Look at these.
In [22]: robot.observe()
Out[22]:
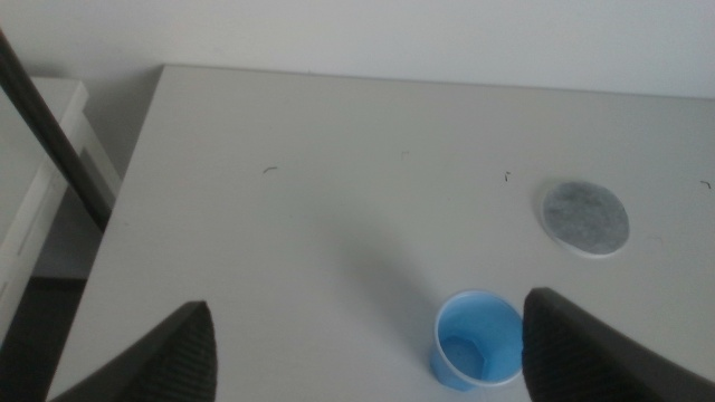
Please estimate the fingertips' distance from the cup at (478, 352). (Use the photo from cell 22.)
13.9 in
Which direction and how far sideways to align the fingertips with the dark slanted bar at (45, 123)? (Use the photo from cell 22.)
left 9.9 in
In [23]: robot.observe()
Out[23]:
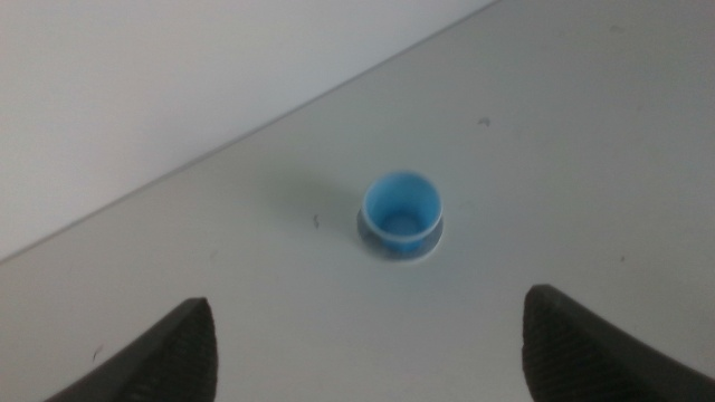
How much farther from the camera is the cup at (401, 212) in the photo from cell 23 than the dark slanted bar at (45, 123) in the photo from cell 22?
5.1 in
